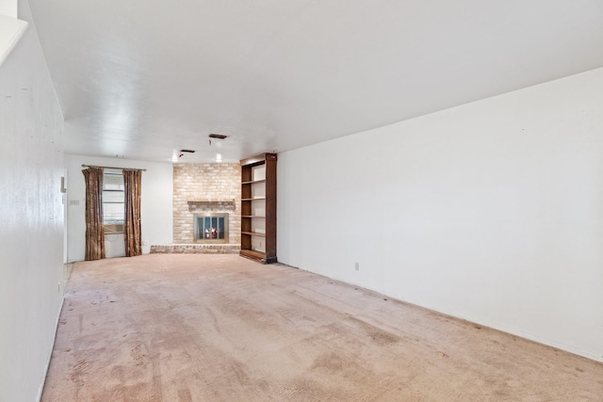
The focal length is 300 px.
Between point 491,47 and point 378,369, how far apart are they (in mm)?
2568

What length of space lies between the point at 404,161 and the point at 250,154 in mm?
3761

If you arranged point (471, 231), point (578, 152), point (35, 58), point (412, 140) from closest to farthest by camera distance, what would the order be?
point (35, 58) < point (578, 152) < point (471, 231) < point (412, 140)

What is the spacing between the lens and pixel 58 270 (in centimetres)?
337

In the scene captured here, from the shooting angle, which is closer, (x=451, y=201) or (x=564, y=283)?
(x=564, y=283)

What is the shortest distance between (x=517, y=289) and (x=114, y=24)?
403 centimetres

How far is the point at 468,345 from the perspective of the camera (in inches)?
109

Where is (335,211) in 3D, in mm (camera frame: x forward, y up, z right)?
(5160, -179, 594)

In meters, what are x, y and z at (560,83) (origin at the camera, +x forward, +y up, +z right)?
(2.73, 1.08, 2.36)

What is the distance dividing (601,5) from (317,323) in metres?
3.29

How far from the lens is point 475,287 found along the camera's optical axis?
10.8 feet

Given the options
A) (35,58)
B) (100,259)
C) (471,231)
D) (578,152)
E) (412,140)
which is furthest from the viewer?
(100,259)

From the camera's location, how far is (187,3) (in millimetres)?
1683

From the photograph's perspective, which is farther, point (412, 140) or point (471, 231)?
point (412, 140)

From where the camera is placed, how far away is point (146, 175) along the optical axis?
7.75 m

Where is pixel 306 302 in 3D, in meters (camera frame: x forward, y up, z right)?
(3.93, -1.34, 0.07)

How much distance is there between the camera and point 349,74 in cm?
260

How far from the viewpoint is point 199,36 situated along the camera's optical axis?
2010 millimetres

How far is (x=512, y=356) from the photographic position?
256 cm

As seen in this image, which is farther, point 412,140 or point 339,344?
point 412,140

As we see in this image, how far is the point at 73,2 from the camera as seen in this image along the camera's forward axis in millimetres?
1680

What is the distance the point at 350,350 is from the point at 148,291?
323 centimetres

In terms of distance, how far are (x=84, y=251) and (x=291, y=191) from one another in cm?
499
